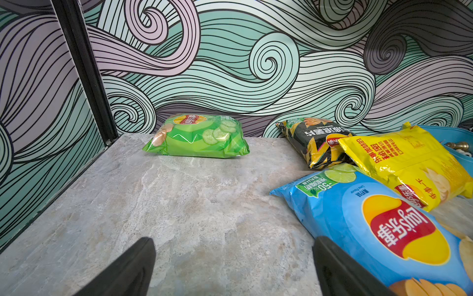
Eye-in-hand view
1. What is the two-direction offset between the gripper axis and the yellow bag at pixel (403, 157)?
Right by 11.8 in and down by 2.1 in
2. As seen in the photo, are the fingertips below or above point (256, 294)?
Above
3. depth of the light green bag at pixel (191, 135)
13.5 in
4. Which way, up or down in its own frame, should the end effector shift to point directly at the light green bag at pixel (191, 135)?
Down
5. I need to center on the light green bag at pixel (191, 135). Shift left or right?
Left
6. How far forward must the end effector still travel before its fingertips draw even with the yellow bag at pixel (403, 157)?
7.6 in
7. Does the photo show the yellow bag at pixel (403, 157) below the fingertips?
No
